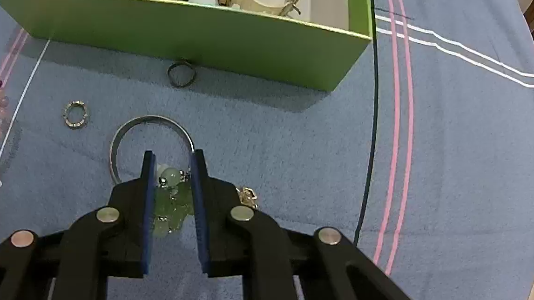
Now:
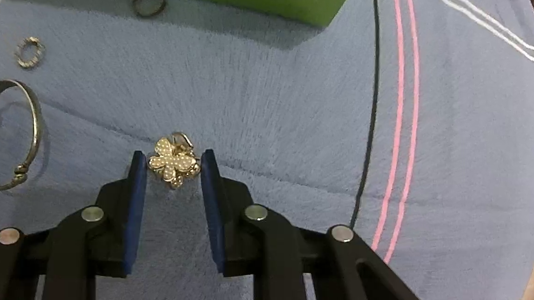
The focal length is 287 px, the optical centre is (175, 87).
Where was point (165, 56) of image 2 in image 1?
[197, 121]
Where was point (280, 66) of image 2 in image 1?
[293, 128]
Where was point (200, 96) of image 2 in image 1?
[227, 156]
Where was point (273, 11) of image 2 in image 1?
[287, 81]
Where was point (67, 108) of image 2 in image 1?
[114, 165]
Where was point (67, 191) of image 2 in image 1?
hidden
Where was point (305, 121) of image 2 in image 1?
[312, 172]
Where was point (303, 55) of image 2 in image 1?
[312, 117]
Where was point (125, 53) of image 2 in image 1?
[163, 119]
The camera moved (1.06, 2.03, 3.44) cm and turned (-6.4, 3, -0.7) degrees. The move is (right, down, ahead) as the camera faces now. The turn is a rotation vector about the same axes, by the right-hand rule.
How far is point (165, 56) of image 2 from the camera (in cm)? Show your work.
Same point in image 1: (197, 121)
Lens distortion: small
Without the rotation = (197, 121) rotated by (6.4, -3, 0.7) degrees = (182, 89)
Disparity in y = 89 - 56 = 33 px
Pixels from centre = 89 - 87 = 2 px
Depth = (focal length * move down - pixels from centre * move ahead) / disparity = (287 * 2.03 - 2 * 3.44) / 33 = (582.61 - 6.88) / 33 = 575.73 / 33 = 17.4 cm
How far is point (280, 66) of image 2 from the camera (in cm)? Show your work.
Same point in image 1: (293, 128)
Lens distortion: too large to triangulate
Depth by eye ≈ 15.7 cm
